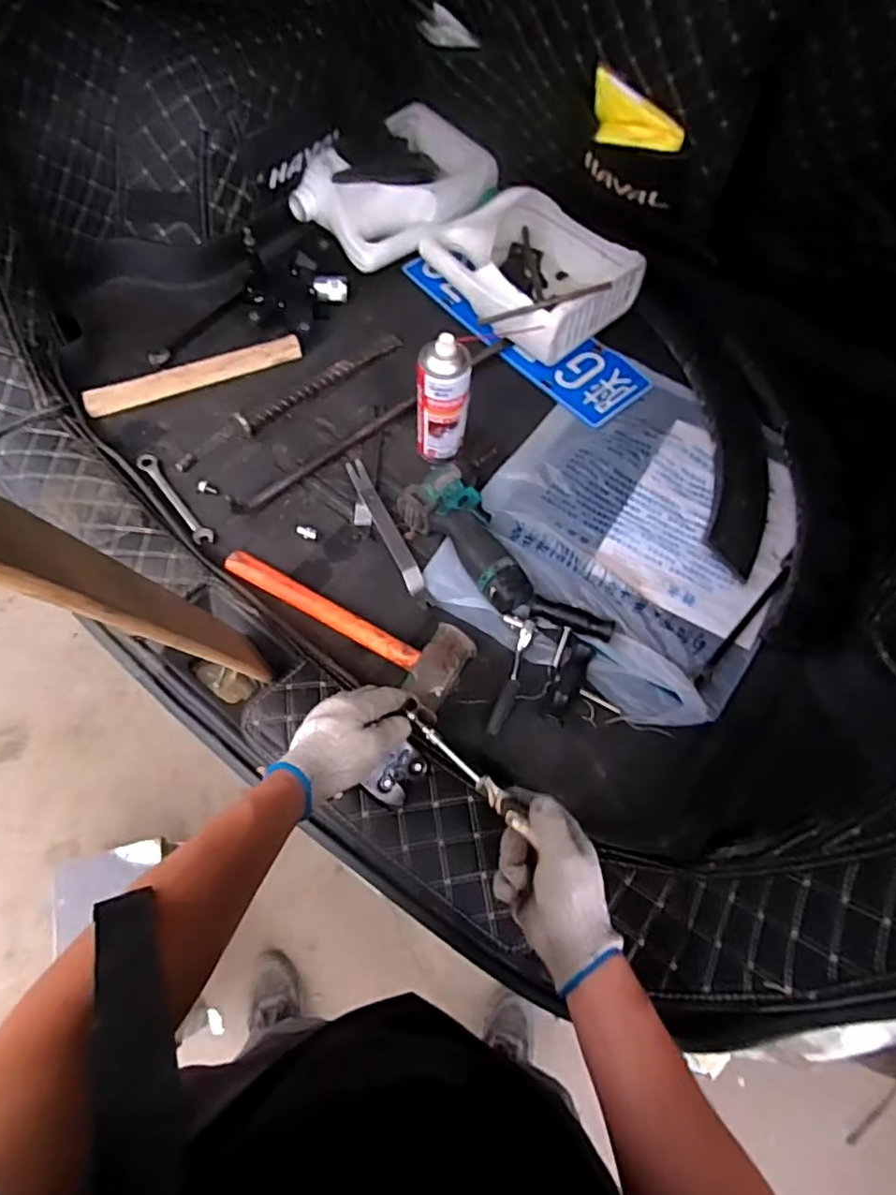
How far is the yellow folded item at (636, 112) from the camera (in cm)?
73.8
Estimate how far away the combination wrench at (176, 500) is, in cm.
82.2
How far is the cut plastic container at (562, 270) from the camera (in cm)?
97.0
